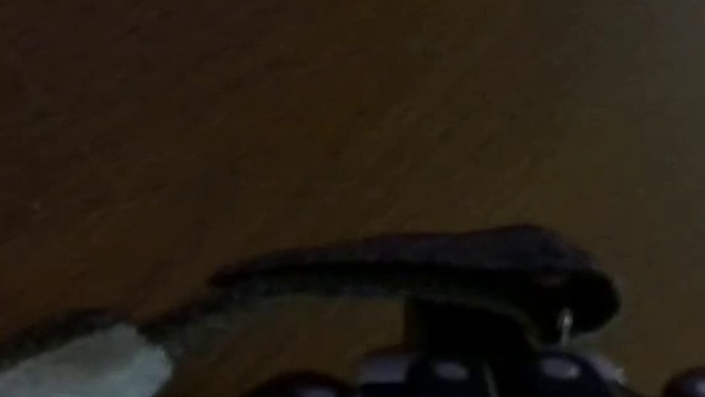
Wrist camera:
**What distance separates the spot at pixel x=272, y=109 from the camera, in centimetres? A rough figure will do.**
roughly 24 centimetres

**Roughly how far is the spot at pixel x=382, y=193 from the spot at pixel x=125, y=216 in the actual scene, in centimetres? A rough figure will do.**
roughly 7 centimetres

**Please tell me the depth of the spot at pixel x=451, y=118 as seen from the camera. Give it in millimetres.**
roughly 262 millimetres

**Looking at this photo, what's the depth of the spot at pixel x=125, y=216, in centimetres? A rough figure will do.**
roughly 21 centimetres

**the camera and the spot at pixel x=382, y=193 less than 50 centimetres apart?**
yes

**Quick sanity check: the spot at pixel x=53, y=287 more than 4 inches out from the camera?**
yes

